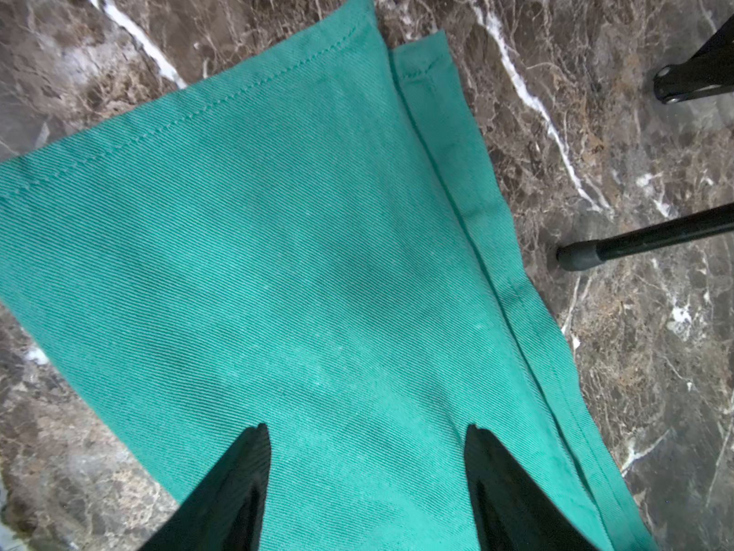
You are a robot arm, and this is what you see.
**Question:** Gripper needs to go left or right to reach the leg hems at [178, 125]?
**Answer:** Pretty sure it's left.

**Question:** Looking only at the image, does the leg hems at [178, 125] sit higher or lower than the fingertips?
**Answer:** The leg hems at [178, 125] is higher in the image.

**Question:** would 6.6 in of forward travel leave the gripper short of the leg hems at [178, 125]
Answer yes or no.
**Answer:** No.

